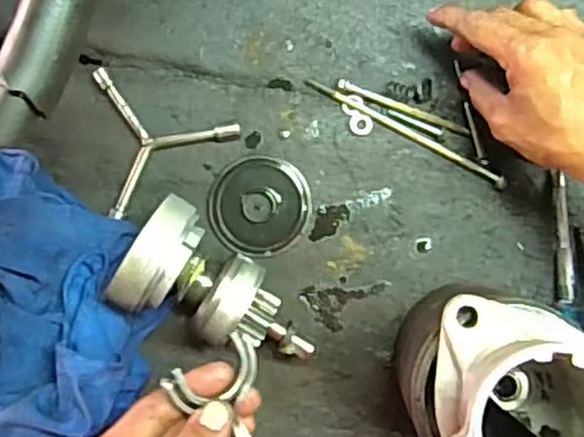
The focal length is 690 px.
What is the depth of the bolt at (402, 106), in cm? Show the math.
Edges: (336, 86), (465, 132)
Real size across the view ≈ 10.4 cm
Apparent size = sqrt((465 - 336)^2 + (132 - 86)^2) = 137 px
Depth = focal length * real size / apparent size = 690 * 10.4 / 137 = 52.4 cm
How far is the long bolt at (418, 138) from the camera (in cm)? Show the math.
Edges: (306, 79), (504, 186)
Real size across the view ≈ 16.9 cm
Apparent size = sqrt((504 - 306)^2 + (186 - 79)^2) = 225 px
Depth = focal length * real size / apparent size = 690 * 16.9 / 225 = 51.8 cm
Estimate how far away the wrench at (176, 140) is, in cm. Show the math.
Edges: (109, 73), (109, 214)
Real size across the view ≈ 10.7 cm
Apparent size = 214 - 73 = 141 px
Depth = focal length * real size / apparent size = 690 * 10.7 / 141 = 52.4 cm
